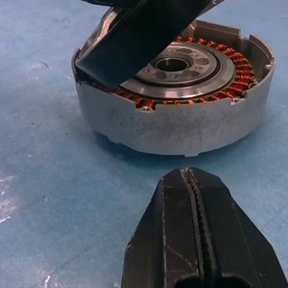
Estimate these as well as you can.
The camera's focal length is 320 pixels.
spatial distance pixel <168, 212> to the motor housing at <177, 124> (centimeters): 6
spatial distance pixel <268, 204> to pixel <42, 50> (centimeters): 20
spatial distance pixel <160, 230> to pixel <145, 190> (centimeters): 7
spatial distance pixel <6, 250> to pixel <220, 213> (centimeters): 8
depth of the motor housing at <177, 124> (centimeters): 13
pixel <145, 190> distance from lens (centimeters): 13
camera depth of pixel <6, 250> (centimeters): 12
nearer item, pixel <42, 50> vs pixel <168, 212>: pixel <168, 212>
